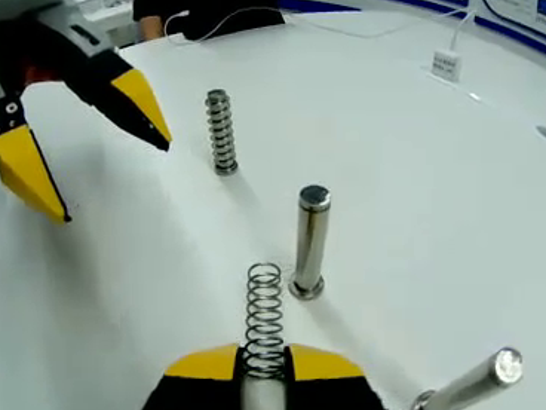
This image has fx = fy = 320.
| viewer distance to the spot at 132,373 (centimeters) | 11.2 |
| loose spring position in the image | 263,311 |
